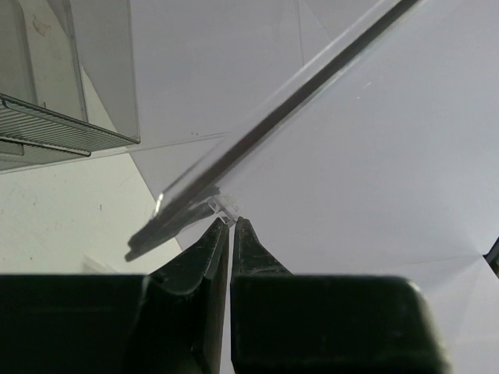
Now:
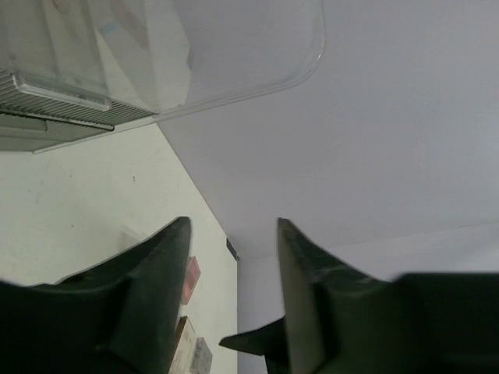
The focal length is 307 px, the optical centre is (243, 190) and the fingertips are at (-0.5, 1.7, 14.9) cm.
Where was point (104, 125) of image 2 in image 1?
[81, 151]
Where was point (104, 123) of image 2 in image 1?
[81, 149]
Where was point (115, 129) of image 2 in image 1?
[91, 155]
